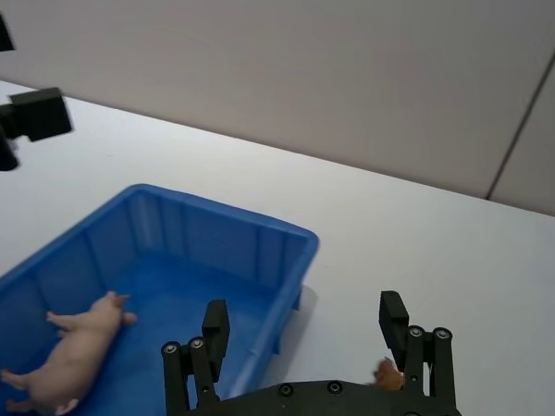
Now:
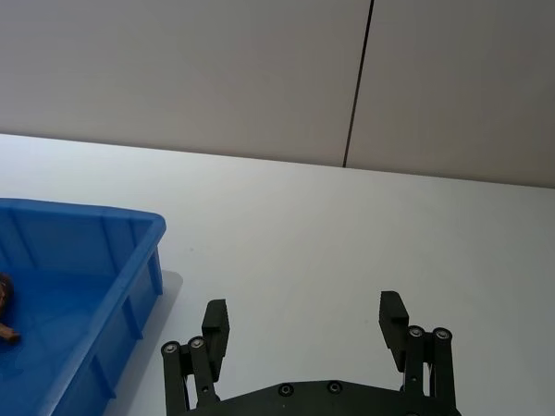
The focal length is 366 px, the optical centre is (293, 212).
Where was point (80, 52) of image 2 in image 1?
[243, 55]
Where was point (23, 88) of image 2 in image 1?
[188, 83]
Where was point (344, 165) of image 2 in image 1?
[488, 197]
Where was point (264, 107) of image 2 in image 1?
[411, 126]
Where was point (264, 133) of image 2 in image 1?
[405, 152]
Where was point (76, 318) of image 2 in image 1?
hidden
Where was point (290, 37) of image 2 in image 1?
[459, 57]
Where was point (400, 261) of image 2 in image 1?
out of view
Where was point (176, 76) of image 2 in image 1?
[328, 85]
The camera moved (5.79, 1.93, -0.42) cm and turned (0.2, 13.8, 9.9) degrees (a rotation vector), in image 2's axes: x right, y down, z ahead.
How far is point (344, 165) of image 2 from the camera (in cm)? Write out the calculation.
Match in image 1: (488, 197)
Lens distortion: small
Without the rotation = (488, 197) rotated by (-0.2, -13.8, -9.9) degrees = (382, 176)
Parallax in x = 382 - 344 = 38 px
Pixels from centre = 382 - 293 = 89 px
Depth = (focal length * move right - pixels from centre * move ahead) / parallax = (366 * 5.79 - 89 * (-0.42)) / 38 = (2119.14 - (-37.38)) / 38 = 2156.52 / 38 = 56.8 cm
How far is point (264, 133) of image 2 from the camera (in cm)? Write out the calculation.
Match in image 1: (405, 152)
Lens distortion: small
Without the rotation = (405, 152) rotated by (-0.2, -13.8, -9.9) degrees = (303, 145)
Parallax in x = 303 - 264 = 39 px
Pixels from centre = 303 - 293 = 10 px
Depth = (focal length * move right - pixels from centre * move ahead) / parallax = (366 * 5.79 - 10 * (-0.42)) / 39 = (2119.14 - (-4.2)) / 39 = 2123.34 / 39 = 54.4 cm
